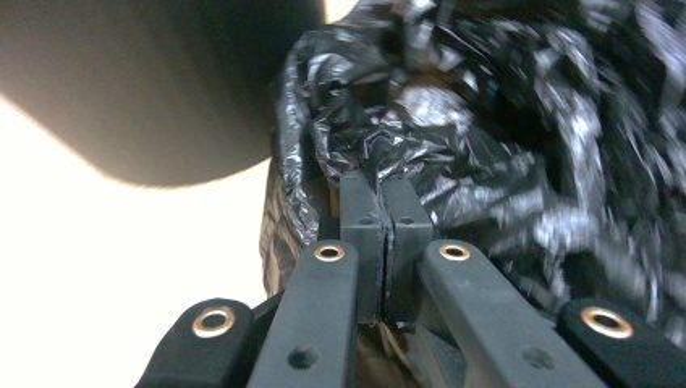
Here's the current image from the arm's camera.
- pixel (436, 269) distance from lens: 7.1 cm.
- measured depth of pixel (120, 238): 18.9 cm.
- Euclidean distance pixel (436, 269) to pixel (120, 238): 18.3 cm.
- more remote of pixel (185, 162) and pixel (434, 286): Pixel (185, 162).
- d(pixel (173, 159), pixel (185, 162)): 0.6 cm.
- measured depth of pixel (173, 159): 20.4 cm.
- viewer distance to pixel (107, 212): 20.0 cm.
